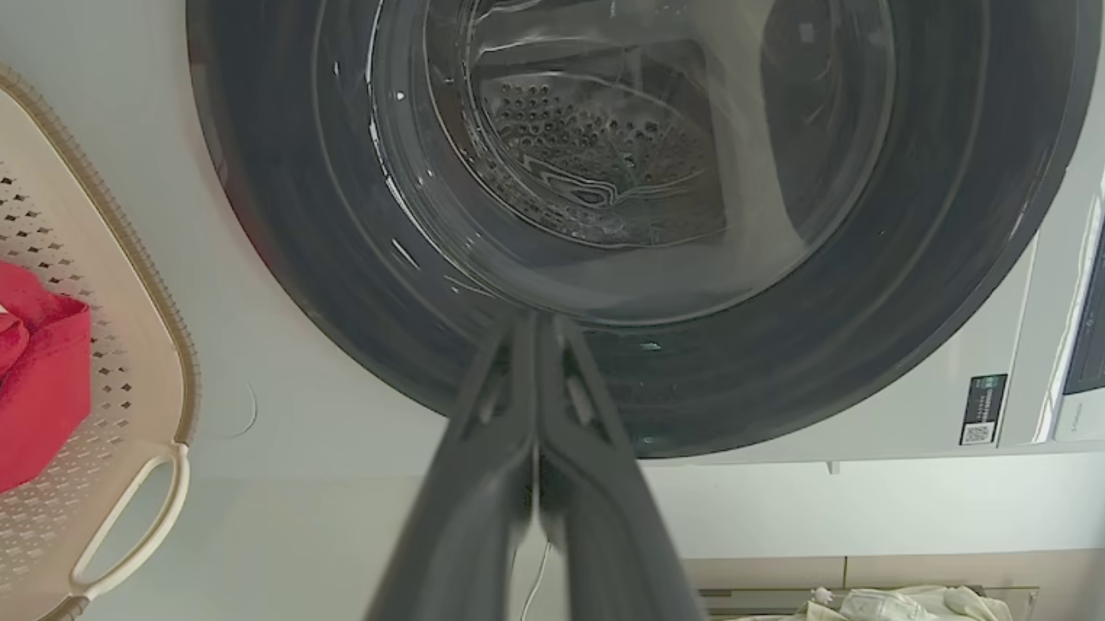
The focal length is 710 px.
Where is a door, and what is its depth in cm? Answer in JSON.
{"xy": [271, 144], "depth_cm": 37.2}
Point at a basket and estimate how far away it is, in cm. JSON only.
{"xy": [6, 553], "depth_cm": 36.0}
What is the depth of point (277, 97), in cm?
36.2
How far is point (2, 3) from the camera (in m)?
0.378
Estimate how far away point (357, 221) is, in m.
0.398
